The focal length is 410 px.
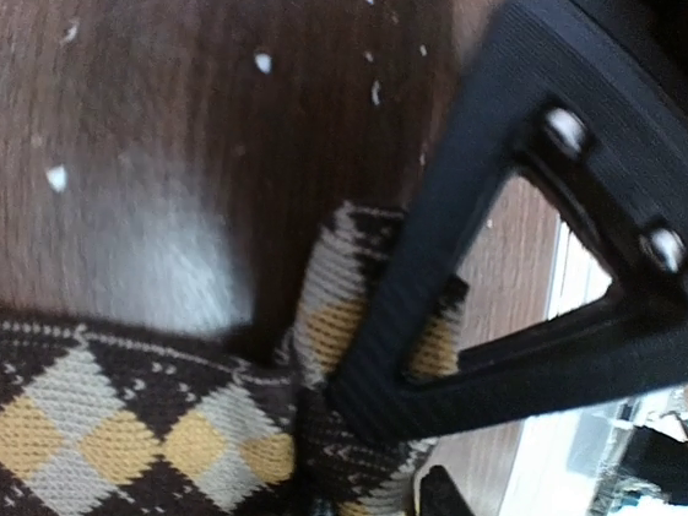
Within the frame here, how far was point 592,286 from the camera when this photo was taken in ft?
0.798

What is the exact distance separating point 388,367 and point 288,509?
36 mm

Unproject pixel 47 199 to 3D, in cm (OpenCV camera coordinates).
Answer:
(-4.3, -0.9, 4.9)

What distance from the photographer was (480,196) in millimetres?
59

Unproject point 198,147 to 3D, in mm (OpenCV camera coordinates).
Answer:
(-25, -19, 65)

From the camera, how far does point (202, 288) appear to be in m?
0.069

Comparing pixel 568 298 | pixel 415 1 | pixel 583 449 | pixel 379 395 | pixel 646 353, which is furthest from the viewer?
pixel 583 449

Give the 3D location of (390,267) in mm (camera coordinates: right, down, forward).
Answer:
(8, 2, 70)

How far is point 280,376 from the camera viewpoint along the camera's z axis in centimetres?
7.5

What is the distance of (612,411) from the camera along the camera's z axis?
47.4cm

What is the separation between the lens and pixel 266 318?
0.261ft

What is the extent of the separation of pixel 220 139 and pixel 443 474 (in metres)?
0.083

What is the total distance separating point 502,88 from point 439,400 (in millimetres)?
52

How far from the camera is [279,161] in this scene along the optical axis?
7.6 cm

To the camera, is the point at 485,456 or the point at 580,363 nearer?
the point at 580,363

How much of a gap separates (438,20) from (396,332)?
8.9cm

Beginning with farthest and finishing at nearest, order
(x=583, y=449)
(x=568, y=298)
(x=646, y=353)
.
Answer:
(x=583, y=449), (x=568, y=298), (x=646, y=353)

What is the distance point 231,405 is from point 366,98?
7.0cm

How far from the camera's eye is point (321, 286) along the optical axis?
78 mm

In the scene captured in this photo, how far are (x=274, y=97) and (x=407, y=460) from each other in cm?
7.5

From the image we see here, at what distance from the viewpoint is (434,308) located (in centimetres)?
7.0

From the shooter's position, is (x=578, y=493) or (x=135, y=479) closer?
(x=135, y=479)

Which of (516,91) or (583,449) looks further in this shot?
(583,449)
